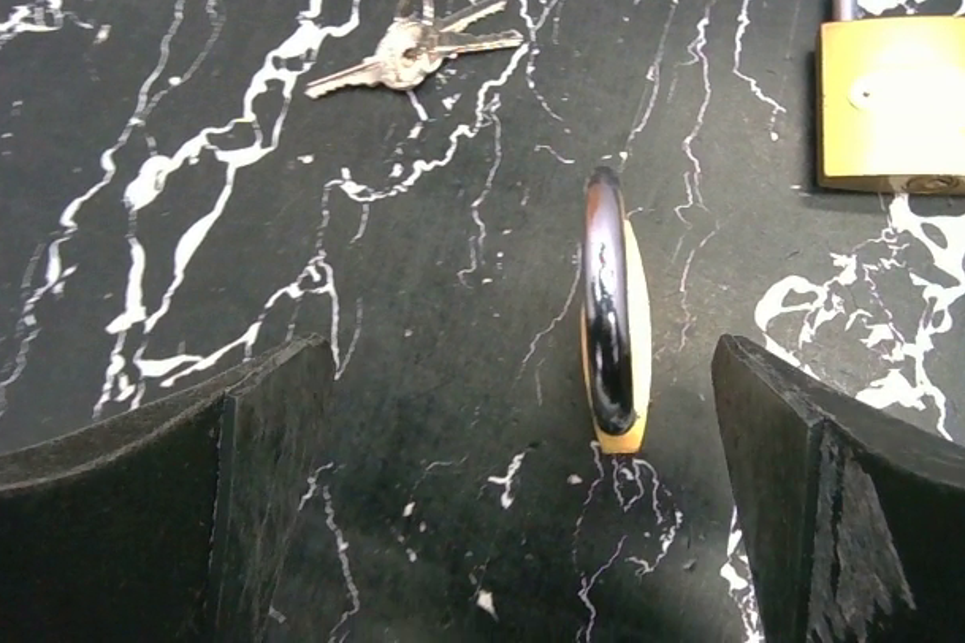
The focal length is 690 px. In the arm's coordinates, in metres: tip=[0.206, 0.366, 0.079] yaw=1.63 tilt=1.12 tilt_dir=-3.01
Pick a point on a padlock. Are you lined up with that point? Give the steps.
Padlock: pixel (937, 84)
Where the gripper would land if it went straight down: (555, 375)
Gap right in the image ≈ 0.116 m
Gap up in the image ≈ 0.079 m
Image right, in the arm's axes = (cos(yaw), sin(yaw)) = (cos(1.63), sin(1.63)) = (-0.059, 0.998)
Image up, in the arm's axes = (-sin(yaw), cos(yaw)) = (-0.998, -0.059)
Move = gap right × image right + gap up × image up = 0.116 × (-0.059, 0.998) + 0.079 × (-0.998, -0.059) = (-0.086, 0.111) m
New position = tip + move = (0.206, 0.366) + (-0.086, 0.111) = (0.120, 0.477) m
Distance to move = √((-0.086)² + 0.111²) = 0.140 m
Lined up (within 0.02 m)? 0.140 ≥ 0.02, so no
